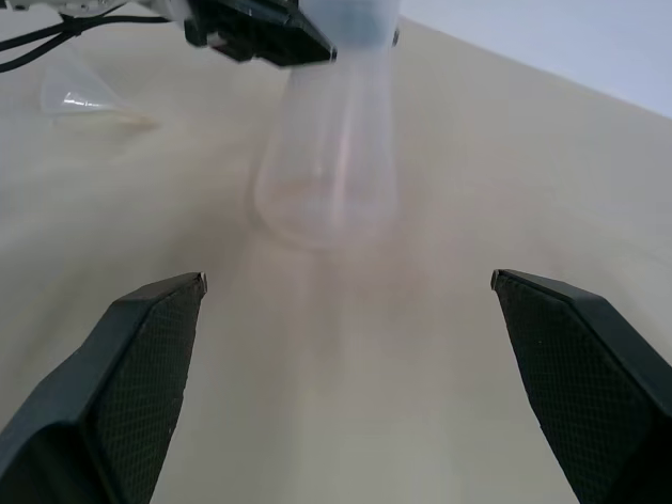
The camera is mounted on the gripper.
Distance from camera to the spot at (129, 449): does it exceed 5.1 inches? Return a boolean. False
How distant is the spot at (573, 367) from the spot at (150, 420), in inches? Approximately 2.8 inches.
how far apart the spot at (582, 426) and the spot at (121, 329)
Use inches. Approximately 3.0 inches.
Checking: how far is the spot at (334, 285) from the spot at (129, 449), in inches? Approximately 8.1 inches.
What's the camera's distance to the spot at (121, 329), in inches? Approximately 2.7 inches.
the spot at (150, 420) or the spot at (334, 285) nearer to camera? The spot at (150, 420).
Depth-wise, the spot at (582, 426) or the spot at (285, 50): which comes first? The spot at (582, 426).
